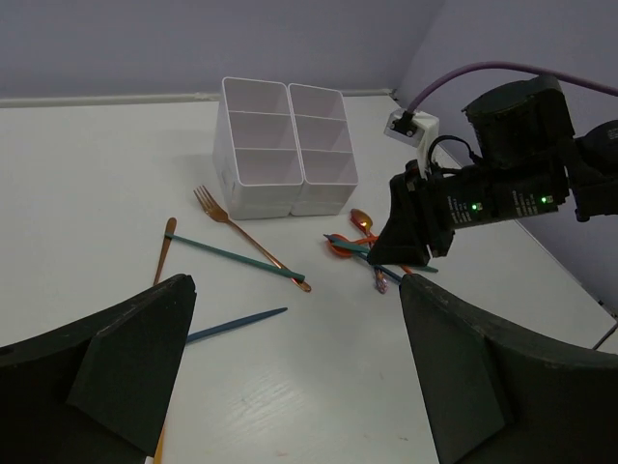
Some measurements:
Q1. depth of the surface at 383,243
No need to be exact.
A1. 17 inches

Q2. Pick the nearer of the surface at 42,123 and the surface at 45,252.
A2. The surface at 45,252

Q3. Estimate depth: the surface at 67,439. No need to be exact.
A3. 3 inches

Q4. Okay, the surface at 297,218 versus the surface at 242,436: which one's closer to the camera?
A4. The surface at 242,436

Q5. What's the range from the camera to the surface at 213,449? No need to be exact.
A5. 14 inches

